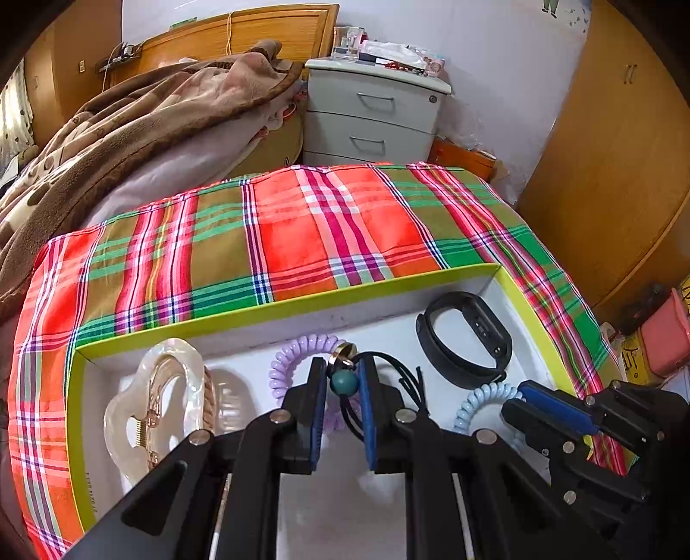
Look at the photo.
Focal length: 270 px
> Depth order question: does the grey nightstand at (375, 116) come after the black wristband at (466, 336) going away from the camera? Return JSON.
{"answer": true}
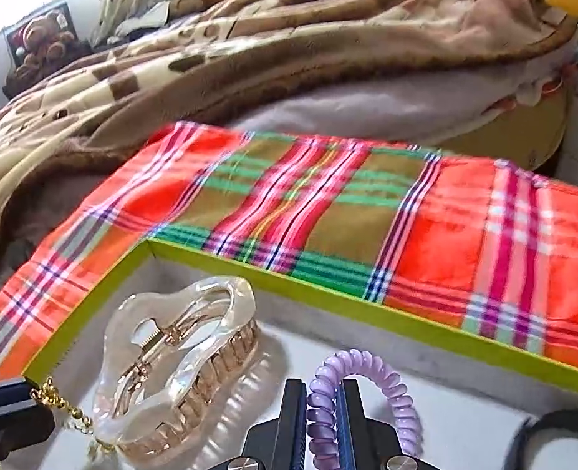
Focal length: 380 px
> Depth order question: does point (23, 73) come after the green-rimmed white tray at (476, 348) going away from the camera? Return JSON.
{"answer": true}
